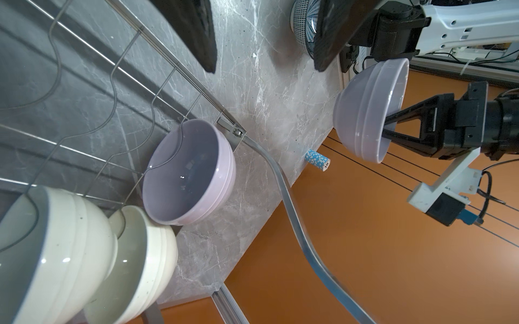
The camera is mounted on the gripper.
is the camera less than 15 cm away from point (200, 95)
no
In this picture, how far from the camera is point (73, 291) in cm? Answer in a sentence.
The camera is 13.3 cm from point (73, 291).
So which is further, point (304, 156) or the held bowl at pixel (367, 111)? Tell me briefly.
Point (304, 156).
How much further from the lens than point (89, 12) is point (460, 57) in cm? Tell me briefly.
38.9 cm, approximately.
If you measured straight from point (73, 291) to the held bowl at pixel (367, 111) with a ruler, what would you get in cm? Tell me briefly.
Estimated: 29.6 cm.
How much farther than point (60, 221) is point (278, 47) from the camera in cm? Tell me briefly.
Around 18.8 cm deeper.
